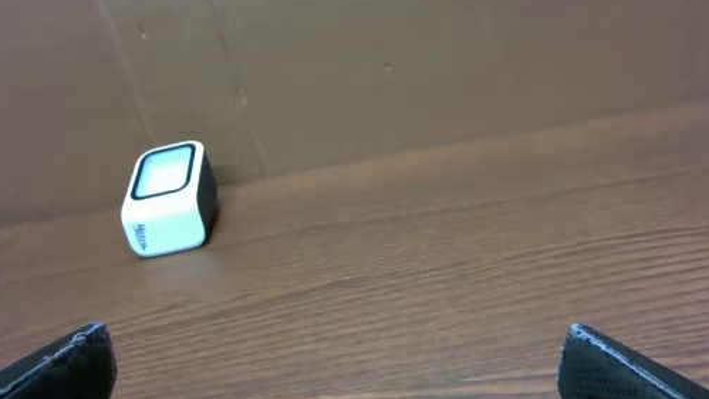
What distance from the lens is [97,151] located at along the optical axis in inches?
25.43

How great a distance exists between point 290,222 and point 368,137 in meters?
0.173

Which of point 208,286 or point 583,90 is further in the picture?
point 583,90

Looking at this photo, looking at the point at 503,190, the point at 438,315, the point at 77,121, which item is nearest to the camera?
the point at 438,315

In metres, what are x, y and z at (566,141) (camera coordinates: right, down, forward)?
(0.253, -0.070, 0.559)

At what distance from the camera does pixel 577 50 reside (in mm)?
563

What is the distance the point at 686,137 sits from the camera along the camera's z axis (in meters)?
0.510

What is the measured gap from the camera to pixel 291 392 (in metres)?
0.318

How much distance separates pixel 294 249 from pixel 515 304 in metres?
0.221

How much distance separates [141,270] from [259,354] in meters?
0.221

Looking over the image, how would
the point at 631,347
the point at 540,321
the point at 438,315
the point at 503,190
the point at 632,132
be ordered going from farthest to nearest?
the point at 632,132
the point at 503,190
the point at 438,315
the point at 540,321
the point at 631,347

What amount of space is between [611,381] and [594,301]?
11.28 inches

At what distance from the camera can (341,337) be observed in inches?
13.95

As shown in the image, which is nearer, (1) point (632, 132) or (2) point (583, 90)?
(1) point (632, 132)

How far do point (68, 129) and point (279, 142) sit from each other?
0.997 feet

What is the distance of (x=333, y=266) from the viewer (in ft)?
1.428

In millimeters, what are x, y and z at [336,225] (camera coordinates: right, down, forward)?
(-20, 27, 499)

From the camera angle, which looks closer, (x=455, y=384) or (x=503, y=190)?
(x=455, y=384)

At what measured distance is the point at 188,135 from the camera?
0.630 m

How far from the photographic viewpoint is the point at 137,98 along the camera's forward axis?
1.989ft

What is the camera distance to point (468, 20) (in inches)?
21.65

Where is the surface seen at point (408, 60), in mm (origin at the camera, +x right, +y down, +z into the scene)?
(67, -175, 574)

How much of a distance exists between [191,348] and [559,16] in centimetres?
53.4
